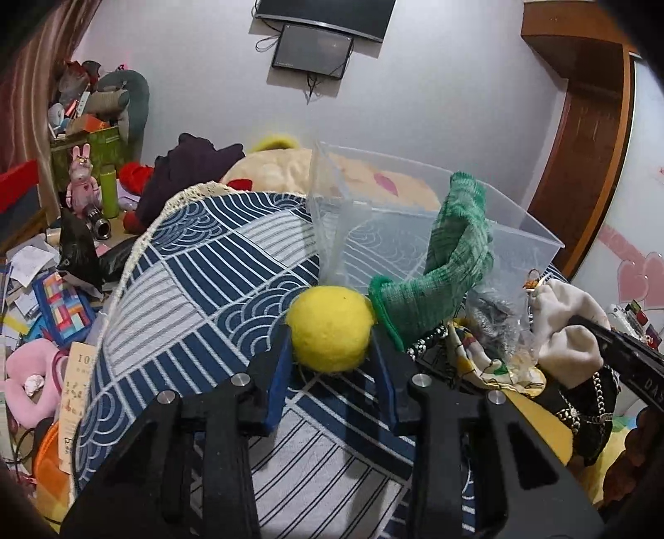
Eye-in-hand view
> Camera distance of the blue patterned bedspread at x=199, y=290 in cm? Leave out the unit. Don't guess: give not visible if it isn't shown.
16.0
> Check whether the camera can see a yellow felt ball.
yes
